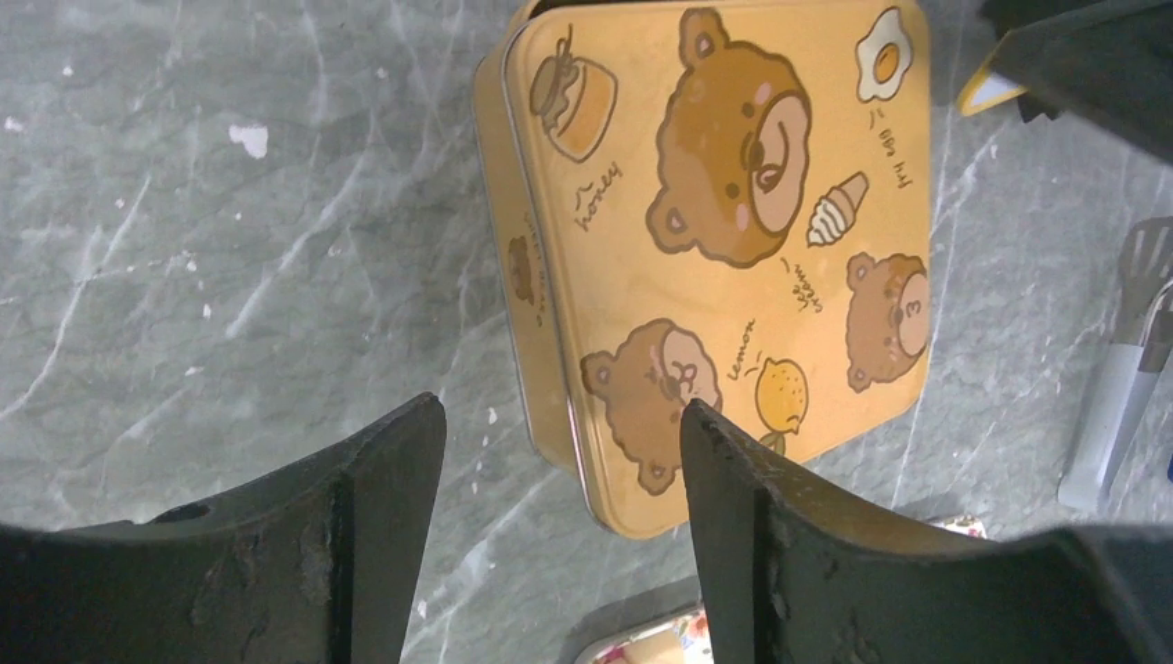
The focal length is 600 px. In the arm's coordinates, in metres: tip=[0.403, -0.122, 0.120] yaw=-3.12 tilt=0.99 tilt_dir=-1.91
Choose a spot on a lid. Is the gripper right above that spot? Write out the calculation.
Lid: at (722, 121)
Spot straight below the gripper: (448, 381)
Error right in the image: about 0.077 m
Error up in the image: about 0.096 m
Image right, in the arm's axes = (cos(yaw), sin(yaw)) = (cos(-3.12), sin(-3.12)) = (-1.000, -0.022)
Image up, in the arm's axes = (-sin(yaw), cos(yaw)) = (0.022, -1.000)
Move = error right * image right + error up * image up = 0.077 * (-1.000, -0.022) + 0.096 * (0.022, -1.000) = (-0.075, -0.098) m
Goal = tip + move = (0.403, -0.122) + (-0.075, -0.098) = (0.328, -0.220) m
Distance to move = sqrt((-0.075)^2 + (-0.098)^2) = 0.123 m
Lined up (within 0.02 m)? 0.123 >= 0.02, so no
